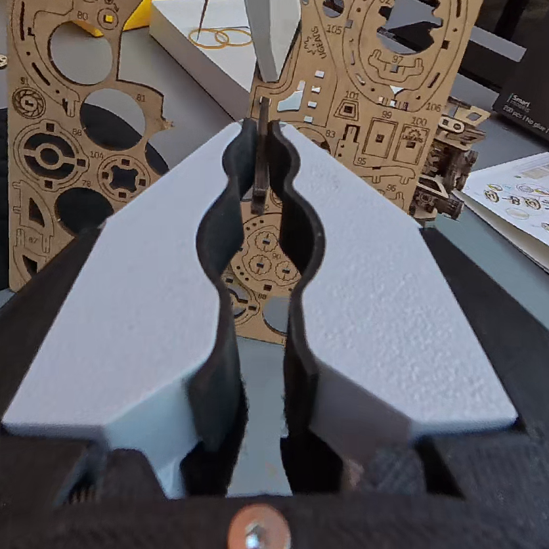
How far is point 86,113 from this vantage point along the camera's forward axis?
0.293 m

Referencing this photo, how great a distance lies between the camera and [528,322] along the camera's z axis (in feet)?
0.264

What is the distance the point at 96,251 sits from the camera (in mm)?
91

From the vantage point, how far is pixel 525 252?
1.143ft

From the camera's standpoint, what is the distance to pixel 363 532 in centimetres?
5.7

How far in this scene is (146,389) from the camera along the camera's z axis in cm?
7.2
